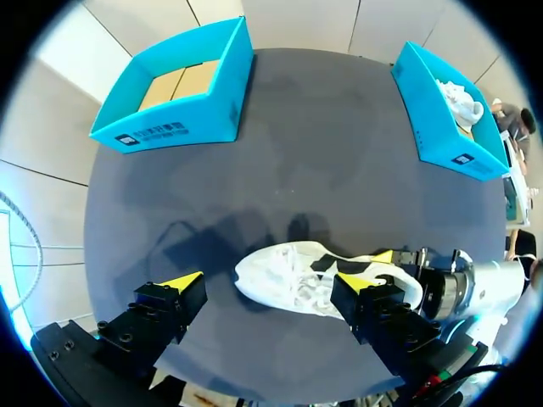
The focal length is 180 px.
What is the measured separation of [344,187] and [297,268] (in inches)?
6.68

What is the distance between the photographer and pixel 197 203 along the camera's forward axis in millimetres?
330

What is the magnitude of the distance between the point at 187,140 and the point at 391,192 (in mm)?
426

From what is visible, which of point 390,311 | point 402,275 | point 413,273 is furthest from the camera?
point 413,273

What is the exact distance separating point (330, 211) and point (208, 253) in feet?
0.772

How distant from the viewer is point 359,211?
29.6cm

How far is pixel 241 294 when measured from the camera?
0.988 feet

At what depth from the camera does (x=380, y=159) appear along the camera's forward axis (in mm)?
301

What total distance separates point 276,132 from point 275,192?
0.119 meters

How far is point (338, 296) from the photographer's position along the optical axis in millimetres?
92

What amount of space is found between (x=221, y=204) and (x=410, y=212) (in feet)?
1.235

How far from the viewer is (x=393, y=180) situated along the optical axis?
294 millimetres

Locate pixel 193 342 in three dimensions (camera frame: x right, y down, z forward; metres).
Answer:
(-0.177, 0.311, 0.297)

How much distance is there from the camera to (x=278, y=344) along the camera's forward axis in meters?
0.281

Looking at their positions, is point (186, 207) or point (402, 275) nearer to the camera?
point (402, 275)

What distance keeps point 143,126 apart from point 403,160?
0.528m

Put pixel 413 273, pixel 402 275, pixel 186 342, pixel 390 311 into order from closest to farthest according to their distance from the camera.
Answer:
pixel 390 311 < pixel 402 275 < pixel 413 273 < pixel 186 342

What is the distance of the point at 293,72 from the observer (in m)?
0.345

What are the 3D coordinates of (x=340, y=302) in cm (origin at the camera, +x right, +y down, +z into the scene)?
(4.1, 5.5, 8.8)

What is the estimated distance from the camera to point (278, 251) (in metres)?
0.239

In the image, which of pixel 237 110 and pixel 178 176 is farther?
pixel 178 176

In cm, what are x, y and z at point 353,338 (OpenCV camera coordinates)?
(17.0, 26.8, 26.5)

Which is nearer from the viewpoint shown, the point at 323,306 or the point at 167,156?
the point at 323,306
